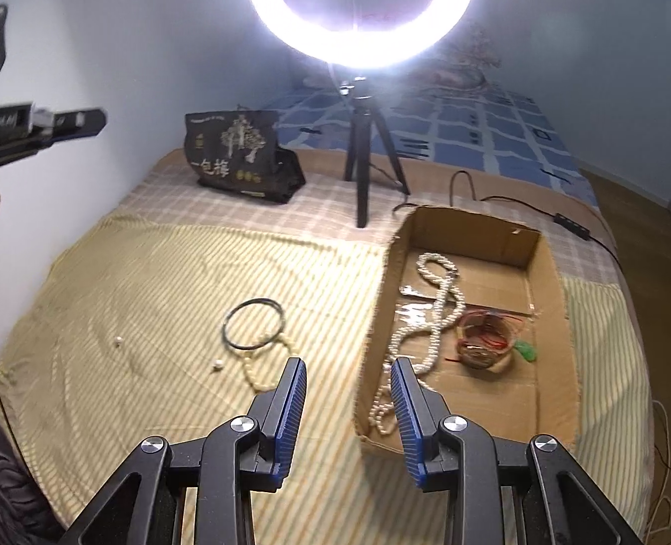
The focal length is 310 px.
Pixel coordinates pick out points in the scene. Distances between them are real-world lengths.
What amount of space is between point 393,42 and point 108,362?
51.1 centimetres

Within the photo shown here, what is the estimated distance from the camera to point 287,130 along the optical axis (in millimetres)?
731

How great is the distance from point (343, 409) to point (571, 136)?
1733mm

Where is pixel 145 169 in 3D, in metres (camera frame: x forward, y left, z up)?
(0.612, 0.459, 0.252)

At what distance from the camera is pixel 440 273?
1.099 ft

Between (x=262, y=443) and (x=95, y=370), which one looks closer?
(x=262, y=443)

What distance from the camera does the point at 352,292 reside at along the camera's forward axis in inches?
13.23

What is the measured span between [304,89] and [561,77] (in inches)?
48.48

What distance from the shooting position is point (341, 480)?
20.7cm

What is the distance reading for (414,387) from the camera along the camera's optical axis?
0.310ft

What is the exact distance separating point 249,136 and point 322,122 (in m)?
0.38

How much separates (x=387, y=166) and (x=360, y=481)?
0.49 metres

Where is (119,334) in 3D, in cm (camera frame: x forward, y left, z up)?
(31.9, 27.9, -7.6)

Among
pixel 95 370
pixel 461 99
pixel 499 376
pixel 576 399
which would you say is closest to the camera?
pixel 576 399

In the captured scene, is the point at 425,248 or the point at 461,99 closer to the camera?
the point at 425,248

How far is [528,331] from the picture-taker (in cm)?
27.4

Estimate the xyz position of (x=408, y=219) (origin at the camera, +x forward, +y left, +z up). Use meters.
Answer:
(0.328, -0.080, 0.059)

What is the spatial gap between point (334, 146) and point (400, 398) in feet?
2.03

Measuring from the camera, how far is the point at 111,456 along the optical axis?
21.5 cm

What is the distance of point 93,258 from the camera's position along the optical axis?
0.43 meters

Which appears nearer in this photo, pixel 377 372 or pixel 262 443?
pixel 262 443

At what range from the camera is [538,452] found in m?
0.06

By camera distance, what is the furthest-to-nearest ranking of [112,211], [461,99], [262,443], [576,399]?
[461,99] > [112,211] > [576,399] > [262,443]
